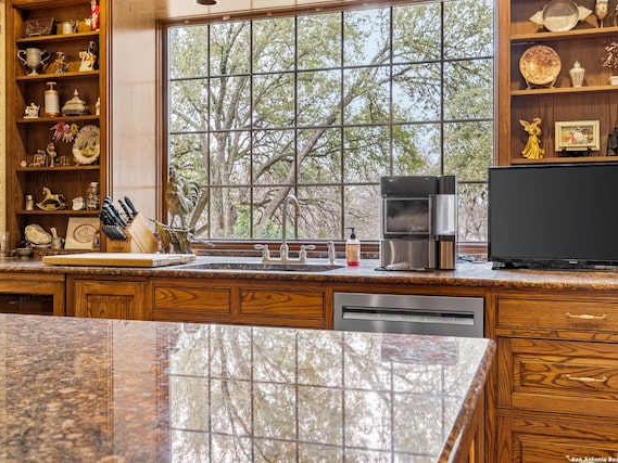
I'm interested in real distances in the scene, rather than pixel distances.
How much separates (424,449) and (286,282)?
2.01 meters

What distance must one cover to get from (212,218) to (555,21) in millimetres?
2175

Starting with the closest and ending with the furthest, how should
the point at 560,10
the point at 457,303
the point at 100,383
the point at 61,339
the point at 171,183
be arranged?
the point at 100,383 → the point at 61,339 → the point at 457,303 → the point at 560,10 → the point at 171,183

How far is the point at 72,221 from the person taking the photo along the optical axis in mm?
3663

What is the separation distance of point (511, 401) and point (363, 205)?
4.81 ft

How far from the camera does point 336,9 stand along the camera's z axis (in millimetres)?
3406

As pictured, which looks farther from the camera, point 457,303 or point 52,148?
point 52,148

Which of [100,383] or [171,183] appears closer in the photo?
[100,383]

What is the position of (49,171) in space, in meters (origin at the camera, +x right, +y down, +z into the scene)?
(-1.62, -0.37, 3.70)

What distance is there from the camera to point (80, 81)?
3.64 meters

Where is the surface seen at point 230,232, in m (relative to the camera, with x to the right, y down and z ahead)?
(-0.48, 0.01, 3.62)

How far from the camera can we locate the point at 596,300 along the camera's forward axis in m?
2.17

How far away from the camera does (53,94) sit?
11.7 feet

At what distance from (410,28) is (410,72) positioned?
25cm

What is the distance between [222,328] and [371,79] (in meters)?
2.46

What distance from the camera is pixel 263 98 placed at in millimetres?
3596

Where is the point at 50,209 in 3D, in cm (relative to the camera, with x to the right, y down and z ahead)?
(-156, -13, 358)

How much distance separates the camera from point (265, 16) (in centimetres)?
354

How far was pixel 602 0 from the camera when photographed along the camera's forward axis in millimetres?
2780

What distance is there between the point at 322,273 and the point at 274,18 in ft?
6.00

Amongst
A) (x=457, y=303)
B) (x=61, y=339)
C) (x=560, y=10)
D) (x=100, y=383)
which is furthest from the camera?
(x=560, y=10)

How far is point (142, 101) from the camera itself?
3632 millimetres

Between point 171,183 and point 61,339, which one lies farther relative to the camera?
point 171,183
